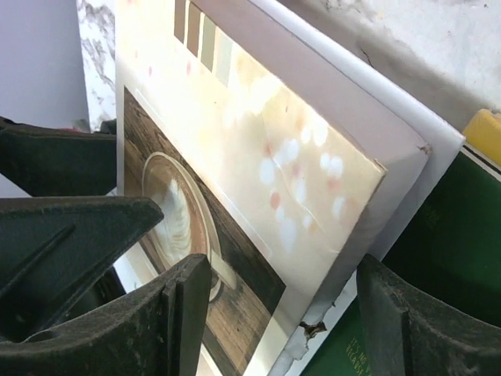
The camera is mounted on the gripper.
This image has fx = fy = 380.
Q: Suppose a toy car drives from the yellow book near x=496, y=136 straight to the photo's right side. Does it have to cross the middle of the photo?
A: no
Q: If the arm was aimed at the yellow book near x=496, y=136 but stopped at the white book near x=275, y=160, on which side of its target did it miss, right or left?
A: left
